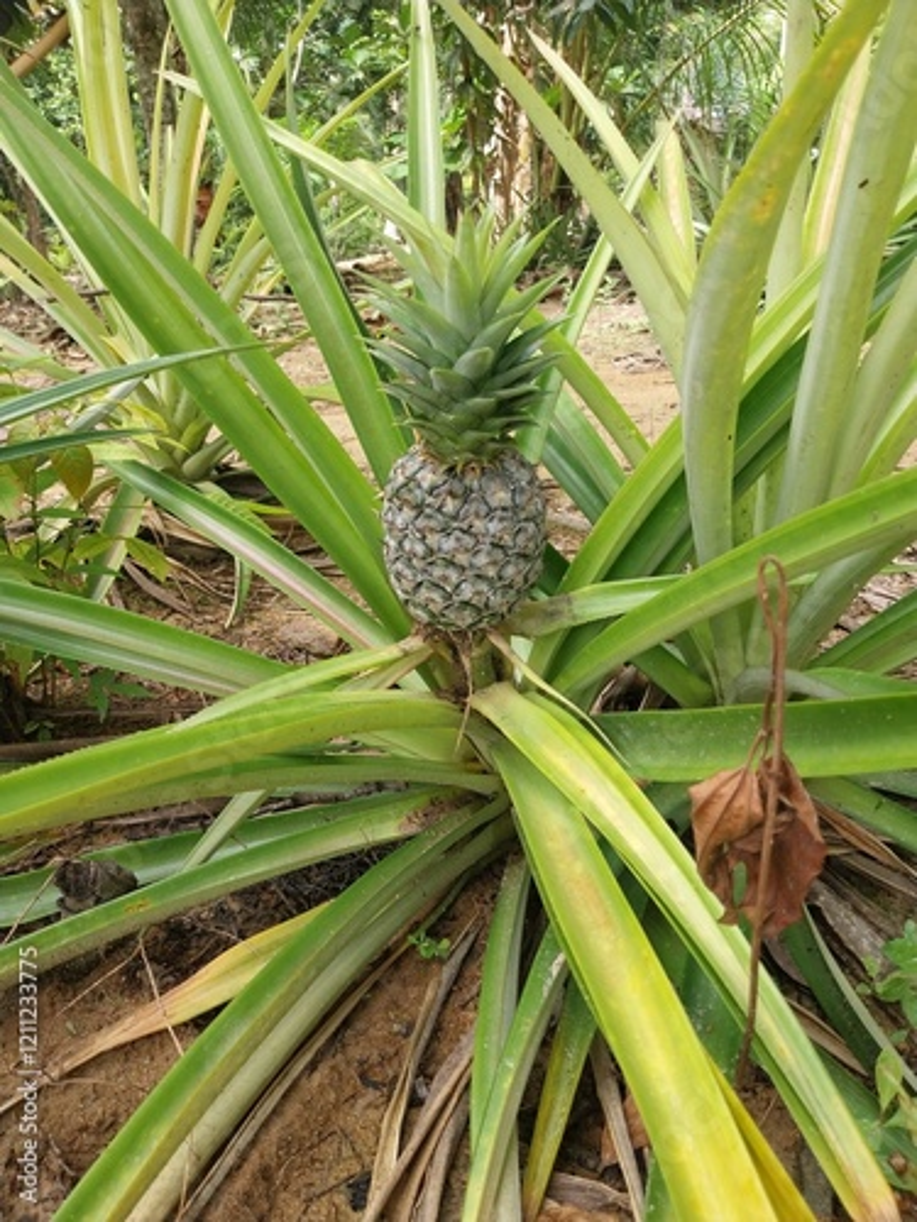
how long is the pineapple fruit @ (463,428)
(Unit: cm) 26.2cm
Would the pineapple crown @ (465,338) make it through a 20cm-wide passage? Reply YES or NO. YES
Quick one: the withered leaf @ (744,841) or the pineapple crown @ (465,338), which is farther out from the camera? The pineapple crown
Along the viewing direction, how far away is the long green leaf @ (257,553) (cm)? 101.4cm
The pineapple fruit @ (463,428) — depth (cm)? 82.5cm
